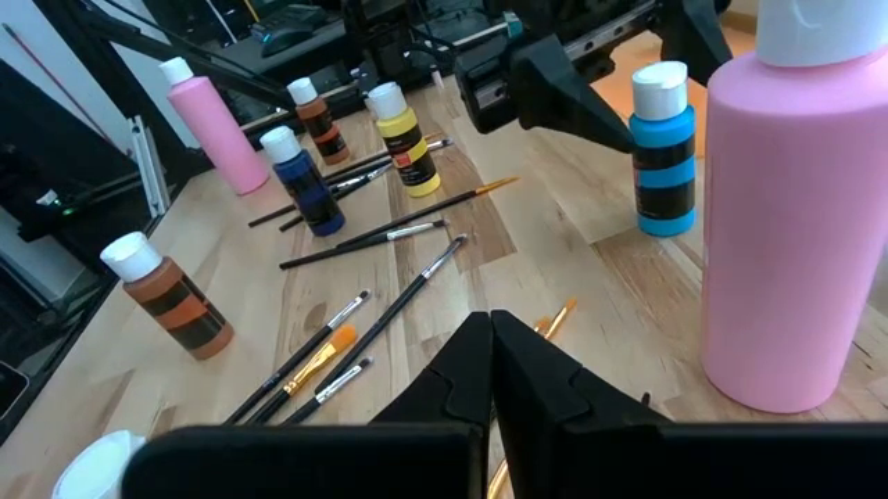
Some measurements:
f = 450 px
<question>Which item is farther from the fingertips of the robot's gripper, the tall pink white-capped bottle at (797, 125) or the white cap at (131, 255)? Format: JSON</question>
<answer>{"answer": "white cap"}</answer>
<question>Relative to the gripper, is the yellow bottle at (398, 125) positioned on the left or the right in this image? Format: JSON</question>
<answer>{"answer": "left"}</answer>
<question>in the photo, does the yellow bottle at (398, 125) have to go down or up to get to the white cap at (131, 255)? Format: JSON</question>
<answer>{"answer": "down"}</answer>
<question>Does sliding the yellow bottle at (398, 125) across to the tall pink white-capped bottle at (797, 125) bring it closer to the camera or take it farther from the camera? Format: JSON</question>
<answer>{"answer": "closer"}</answer>
